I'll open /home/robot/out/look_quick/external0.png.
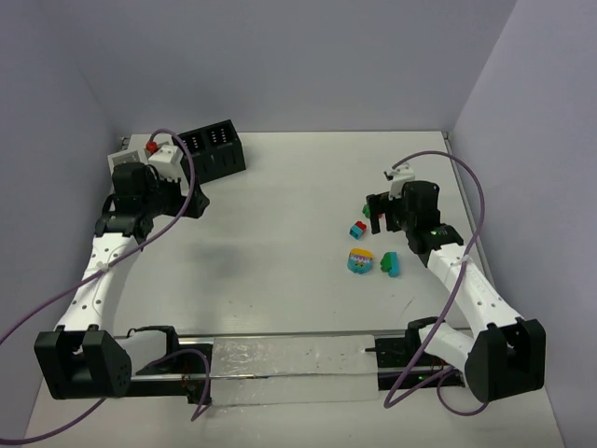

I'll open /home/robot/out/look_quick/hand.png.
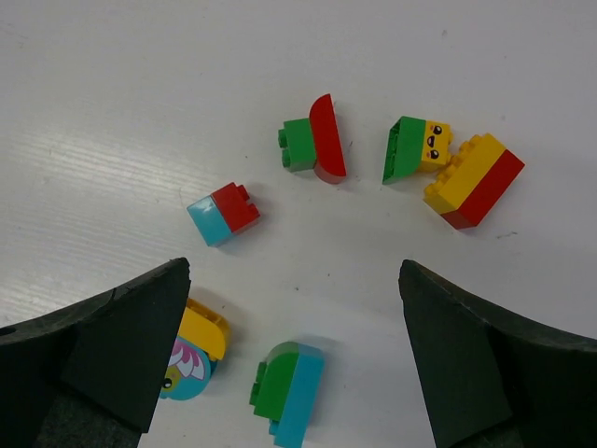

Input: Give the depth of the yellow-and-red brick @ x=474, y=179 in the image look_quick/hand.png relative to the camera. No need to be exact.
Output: 274 millimetres
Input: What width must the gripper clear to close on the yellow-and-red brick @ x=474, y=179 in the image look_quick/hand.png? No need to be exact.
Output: 44 millimetres
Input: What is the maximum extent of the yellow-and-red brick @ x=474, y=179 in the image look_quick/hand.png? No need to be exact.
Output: 70 millimetres
